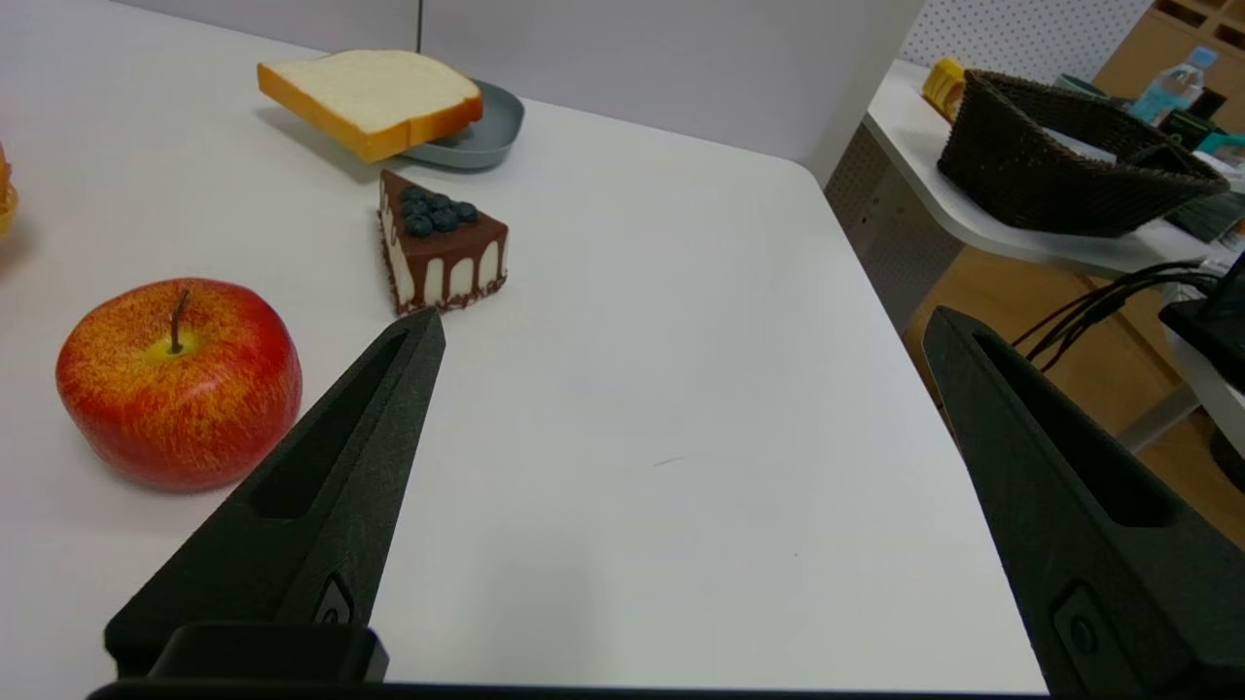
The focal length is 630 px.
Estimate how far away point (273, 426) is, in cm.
25.1
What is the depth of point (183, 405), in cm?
21.8
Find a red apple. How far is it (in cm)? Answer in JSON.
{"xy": [177, 382], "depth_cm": 21.9}
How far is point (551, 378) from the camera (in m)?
0.358
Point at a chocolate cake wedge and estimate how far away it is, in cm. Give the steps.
Position in the image: (439, 244)
Edges: (439, 193), (453, 308)
Span in pixels = sqrt((453 - 439)^2 + (308 - 193)^2) = 116 px
Physical span ≈ 6.6 cm
Depth = focal length * physical span / span in pixels = 630 * 6.6 / 116 = 35.8 cm
